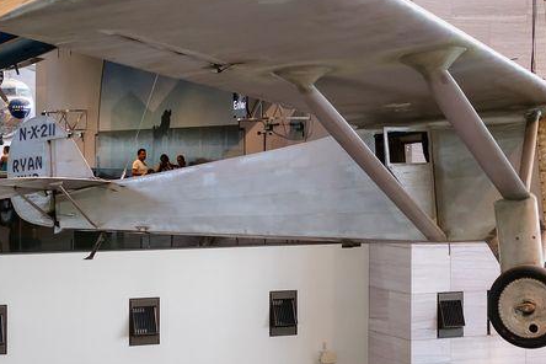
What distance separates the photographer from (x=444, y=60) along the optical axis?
5.70m

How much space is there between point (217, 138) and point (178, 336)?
4808 millimetres

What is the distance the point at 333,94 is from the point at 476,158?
1047 millimetres

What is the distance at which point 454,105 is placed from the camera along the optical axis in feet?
19.0

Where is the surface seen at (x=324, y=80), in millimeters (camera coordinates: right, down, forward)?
(295, -585, 6342)

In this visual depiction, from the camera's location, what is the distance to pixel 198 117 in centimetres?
1783

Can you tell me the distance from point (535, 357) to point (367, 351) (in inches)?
82.2

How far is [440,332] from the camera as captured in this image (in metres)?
12.7

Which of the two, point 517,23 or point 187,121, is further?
point 187,121

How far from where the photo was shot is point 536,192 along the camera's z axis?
6.63 meters

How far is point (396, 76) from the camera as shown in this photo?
6.15 m

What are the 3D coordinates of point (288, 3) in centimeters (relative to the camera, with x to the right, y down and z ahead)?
(7, -77, 476)

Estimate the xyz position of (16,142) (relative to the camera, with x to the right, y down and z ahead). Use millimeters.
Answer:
(-2360, -372, 10547)

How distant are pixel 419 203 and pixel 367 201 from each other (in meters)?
0.42

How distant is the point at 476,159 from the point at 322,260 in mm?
7528

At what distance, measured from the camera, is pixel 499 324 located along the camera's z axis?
20.0 ft

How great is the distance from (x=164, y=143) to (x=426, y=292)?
7.26m

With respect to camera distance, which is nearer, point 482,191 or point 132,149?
point 482,191

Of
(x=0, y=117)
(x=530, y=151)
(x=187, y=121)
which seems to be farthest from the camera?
(x=0, y=117)

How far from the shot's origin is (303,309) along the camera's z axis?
13.3 metres

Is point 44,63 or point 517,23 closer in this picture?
point 517,23

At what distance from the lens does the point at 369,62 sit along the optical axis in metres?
5.84

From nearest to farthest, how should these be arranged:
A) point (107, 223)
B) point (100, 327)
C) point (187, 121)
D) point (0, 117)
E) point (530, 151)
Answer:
point (530, 151), point (107, 223), point (100, 327), point (187, 121), point (0, 117)
